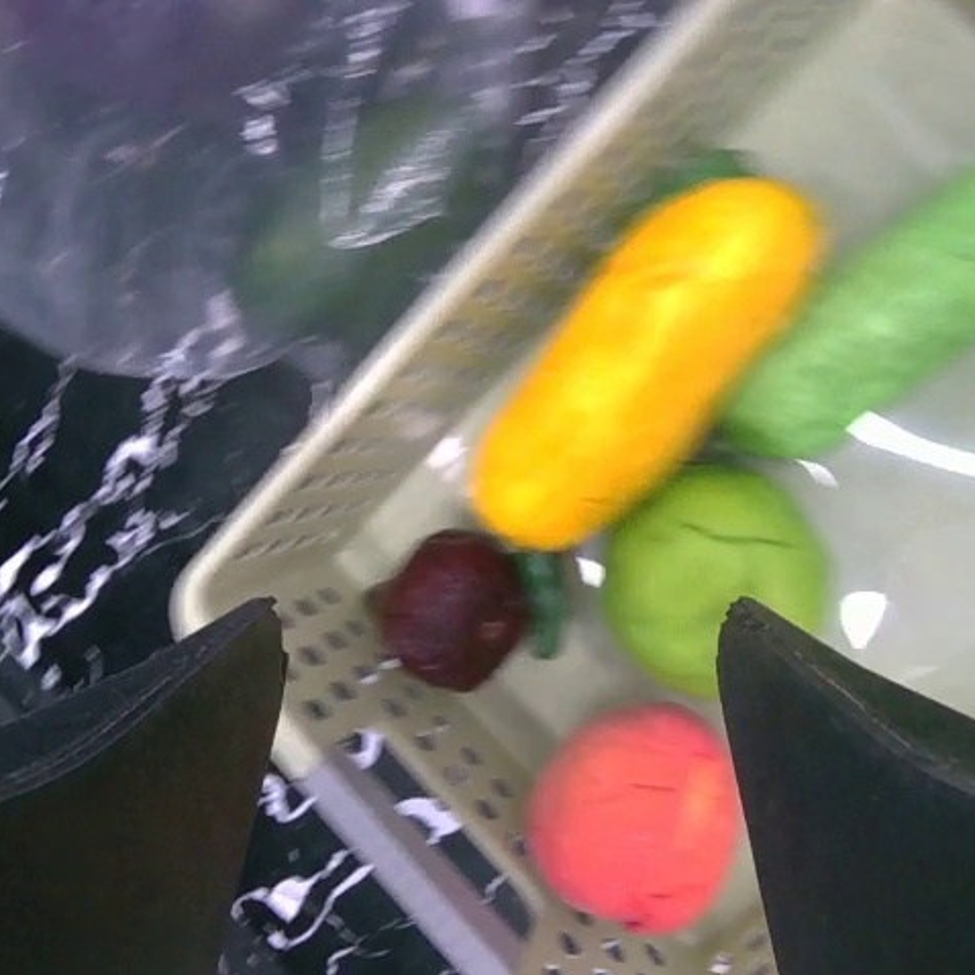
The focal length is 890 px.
Query: What is the forward (approach-axis) distance from the jaw tips to the green round fruit at <714, 545>? Answer in mm. Return JSON.
Result: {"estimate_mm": 56}
Query: Please say whether the green round fruit at <714, 545> lies to the right of the robot's hand. Return JSON.
Result: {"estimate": true}
